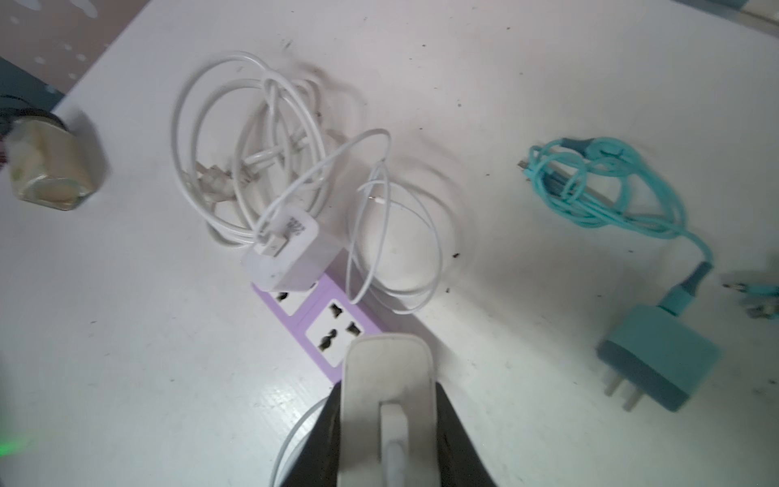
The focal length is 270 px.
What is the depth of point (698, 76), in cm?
22.5
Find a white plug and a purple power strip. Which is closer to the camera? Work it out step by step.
White plug: at (285, 262), depth ~ 16.3 cm
Purple power strip: at (328, 295), depth ~ 20.7 cm
Compare the depths: 16.3 < 20.7
Answer: white plug
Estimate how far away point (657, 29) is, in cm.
24.0
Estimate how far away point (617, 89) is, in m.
0.23
